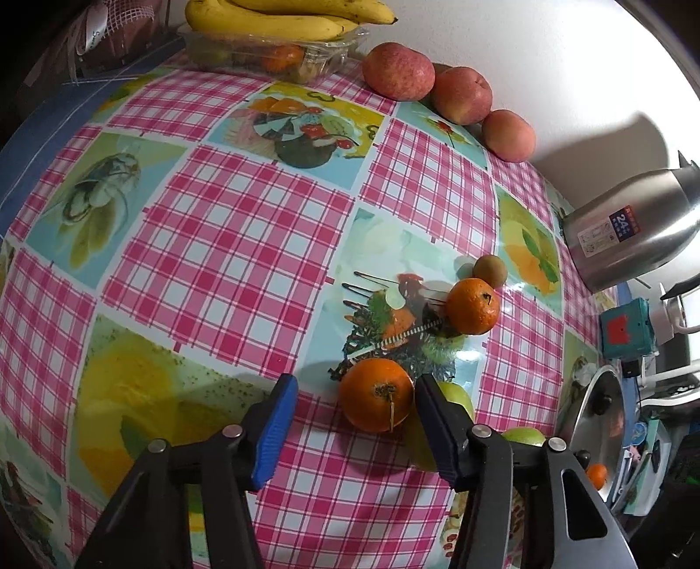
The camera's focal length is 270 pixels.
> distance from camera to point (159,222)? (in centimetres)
It's 12.3 centimetres away.
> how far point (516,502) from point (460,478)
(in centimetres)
Around 18.6 centimetres, point to point.
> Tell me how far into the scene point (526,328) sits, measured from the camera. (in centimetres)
About 19.8 centimetres from the camera.
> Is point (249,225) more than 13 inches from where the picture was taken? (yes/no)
No.
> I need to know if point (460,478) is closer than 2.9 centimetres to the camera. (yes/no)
No.
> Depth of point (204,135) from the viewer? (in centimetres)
It's 14.3 centimetres away.
